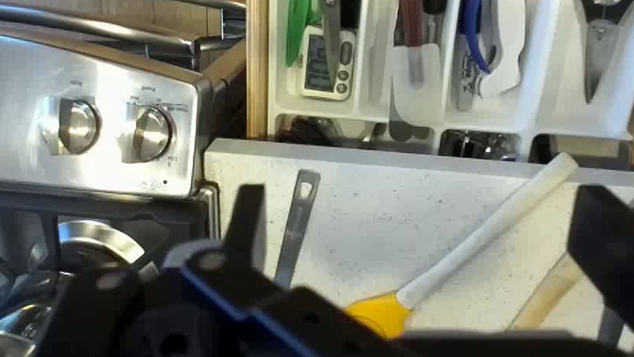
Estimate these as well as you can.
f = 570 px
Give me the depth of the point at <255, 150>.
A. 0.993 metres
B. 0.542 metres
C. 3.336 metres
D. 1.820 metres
B. 0.542 metres
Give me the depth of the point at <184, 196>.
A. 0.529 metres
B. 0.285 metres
A. 0.529 metres
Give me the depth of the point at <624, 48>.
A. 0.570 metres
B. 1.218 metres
A. 0.570 metres
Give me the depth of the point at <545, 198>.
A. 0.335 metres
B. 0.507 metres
B. 0.507 metres
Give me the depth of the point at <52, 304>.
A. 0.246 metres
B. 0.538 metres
B. 0.538 metres
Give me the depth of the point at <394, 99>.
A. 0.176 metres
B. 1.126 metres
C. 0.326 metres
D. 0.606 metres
D. 0.606 metres
